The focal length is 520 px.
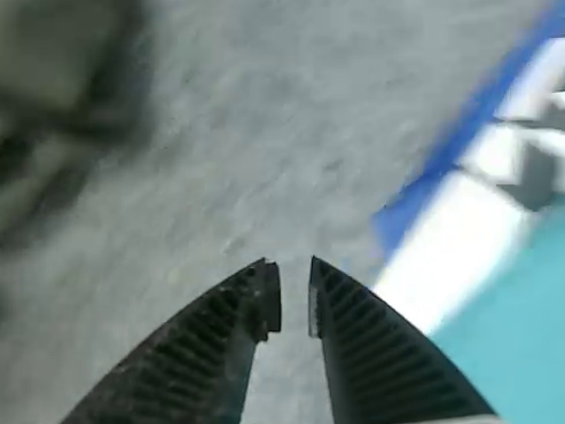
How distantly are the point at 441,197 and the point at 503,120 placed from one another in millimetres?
31

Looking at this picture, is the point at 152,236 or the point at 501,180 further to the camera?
the point at 152,236

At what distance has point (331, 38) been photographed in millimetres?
192

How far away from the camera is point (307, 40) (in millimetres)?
192

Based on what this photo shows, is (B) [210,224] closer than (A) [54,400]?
Yes

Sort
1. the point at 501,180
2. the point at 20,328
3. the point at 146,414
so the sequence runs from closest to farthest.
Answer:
the point at 146,414 → the point at 501,180 → the point at 20,328

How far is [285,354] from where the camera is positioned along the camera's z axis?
23.1cm

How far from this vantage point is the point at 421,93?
7.77 inches

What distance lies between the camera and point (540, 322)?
6.40 inches

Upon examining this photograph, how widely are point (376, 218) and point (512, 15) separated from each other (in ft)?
0.297

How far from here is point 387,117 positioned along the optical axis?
0.200m

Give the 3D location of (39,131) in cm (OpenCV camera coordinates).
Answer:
(-9.1, -3.0, 20.1)

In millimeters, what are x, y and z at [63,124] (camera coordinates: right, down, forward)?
(-82, -33, 201)

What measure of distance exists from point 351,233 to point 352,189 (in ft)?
0.061

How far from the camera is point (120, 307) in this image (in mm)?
224

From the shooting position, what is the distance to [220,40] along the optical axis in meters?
0.192

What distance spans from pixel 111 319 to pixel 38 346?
35 mm

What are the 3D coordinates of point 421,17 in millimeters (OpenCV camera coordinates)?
(51, -72, 189)

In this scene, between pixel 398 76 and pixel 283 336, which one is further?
pixel 283 336

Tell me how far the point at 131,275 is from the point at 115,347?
35 mm

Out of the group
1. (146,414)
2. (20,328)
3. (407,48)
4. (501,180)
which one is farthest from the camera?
(20,328)

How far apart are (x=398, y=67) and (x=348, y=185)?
0.161 ft

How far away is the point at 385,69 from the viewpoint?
19.5 cm
